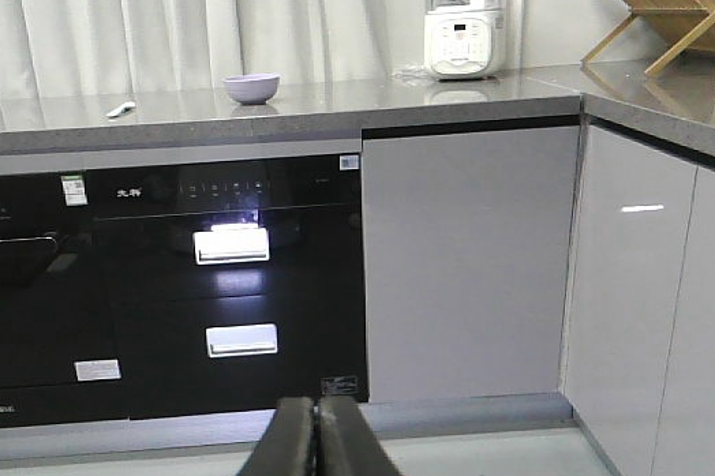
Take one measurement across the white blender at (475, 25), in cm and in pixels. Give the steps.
Real span ≈ 19.2 cm
Edges: (425, 25), (504, 25)
Span in pixels = 504 - 425 = 79 px
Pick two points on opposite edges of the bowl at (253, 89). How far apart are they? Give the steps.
Real span ≈ 11.0 cm
Edges: (227, 89), (276, 89)
Span in pixels = 276 - 227 = 49 px
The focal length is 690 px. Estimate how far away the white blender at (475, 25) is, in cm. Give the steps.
Depth = focal length · real span / span in pixels = 690 · 19.2 / 79 = 167.7 cm
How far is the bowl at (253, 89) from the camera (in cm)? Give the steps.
Depth = focal length · real span / span in pixels = 690 · 11.0 / 49 = 154.9 cm
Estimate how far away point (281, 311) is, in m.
1.59
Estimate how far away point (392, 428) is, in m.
1.73
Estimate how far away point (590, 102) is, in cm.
137.8
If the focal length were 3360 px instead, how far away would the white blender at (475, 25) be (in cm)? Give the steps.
Depth = focal length · real span / span in pixels = 3360 · 19.2 / 79 = 816.6 cm
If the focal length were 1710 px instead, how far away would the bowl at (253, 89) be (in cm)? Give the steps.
Depth = focal length · real span / span in pixels = 1710 · 11.0 / 49 = 383.9 cm
